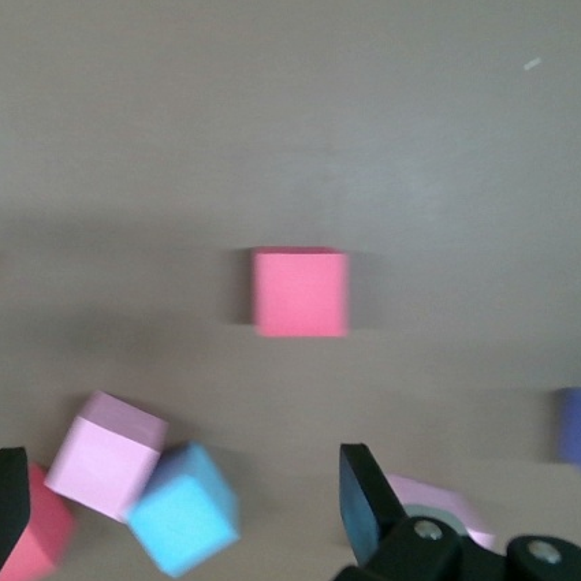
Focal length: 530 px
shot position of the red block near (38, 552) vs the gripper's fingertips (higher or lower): lower
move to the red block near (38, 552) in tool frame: 12.5 centimeters to the left, 18.8 centimeters down and 21.7 centimeters forward
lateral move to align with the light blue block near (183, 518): 1.4 centimeters to the left
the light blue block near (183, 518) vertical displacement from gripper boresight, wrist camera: 15.8 centimeters down
